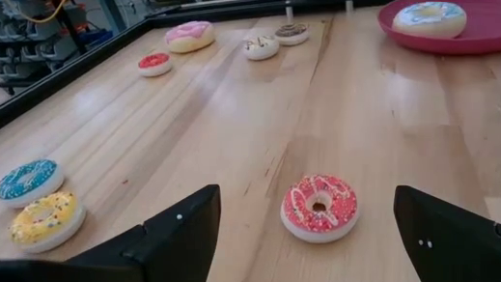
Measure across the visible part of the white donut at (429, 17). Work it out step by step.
True size: about 8.0 cm
Edge pixels: (393, 20), (466, 20)
Apparent size = 466 - 393 = 73 px
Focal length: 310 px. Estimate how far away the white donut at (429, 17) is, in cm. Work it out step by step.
Distance = focal length * true size / apparent size = 310 * 8.0 / 73 = 34.0 cm
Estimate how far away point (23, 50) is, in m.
2.679
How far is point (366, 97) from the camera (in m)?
0.306
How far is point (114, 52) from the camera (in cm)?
56.2
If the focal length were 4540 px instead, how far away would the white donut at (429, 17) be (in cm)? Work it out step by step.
Distance = focal length * true size / apparent size = 4540 * 8.0 / 73 = 497.5 cm
